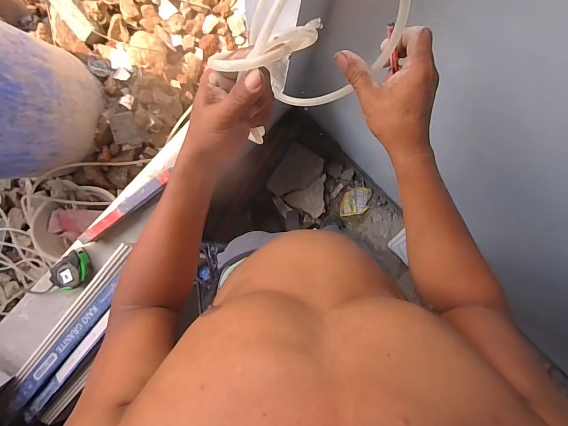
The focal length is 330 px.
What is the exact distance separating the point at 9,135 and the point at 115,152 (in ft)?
1.220

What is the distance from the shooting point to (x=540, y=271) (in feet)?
2.716

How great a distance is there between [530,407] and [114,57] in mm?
1462

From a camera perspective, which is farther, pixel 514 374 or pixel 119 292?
pixel 119 292

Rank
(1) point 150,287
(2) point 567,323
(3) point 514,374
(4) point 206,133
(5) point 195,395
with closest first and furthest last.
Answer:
(5) point 195,395, (3) point 514,374, (4) point 206,133, (1) point 150,287, (2) point 567,323

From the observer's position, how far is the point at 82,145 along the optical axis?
1131 millimetres

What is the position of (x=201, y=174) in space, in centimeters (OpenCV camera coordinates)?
(-9.5, -4.4, 37.5)

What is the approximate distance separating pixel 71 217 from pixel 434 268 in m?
1.182

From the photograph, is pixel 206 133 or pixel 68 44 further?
pixel 68 44

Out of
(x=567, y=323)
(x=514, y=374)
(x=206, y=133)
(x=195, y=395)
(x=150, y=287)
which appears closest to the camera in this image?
(x=195, y=395)

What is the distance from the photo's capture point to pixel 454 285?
1.231ft

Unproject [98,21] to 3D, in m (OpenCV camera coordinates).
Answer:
(-0.667, -0.689, 1.177)

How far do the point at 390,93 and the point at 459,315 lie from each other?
24.4 centimetres

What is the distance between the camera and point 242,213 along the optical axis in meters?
1.302

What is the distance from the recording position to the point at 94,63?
1.205 m

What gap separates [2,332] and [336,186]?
1.138m

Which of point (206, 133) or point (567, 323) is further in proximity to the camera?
point (567, 323)

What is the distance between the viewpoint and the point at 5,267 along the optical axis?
1294 mm

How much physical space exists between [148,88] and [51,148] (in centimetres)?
38.4

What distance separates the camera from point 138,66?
121.4cm

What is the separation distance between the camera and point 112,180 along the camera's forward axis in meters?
1.253

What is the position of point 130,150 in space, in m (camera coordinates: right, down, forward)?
(-0.584, -0.237, 1.246)

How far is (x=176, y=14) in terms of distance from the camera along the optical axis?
1256 mm
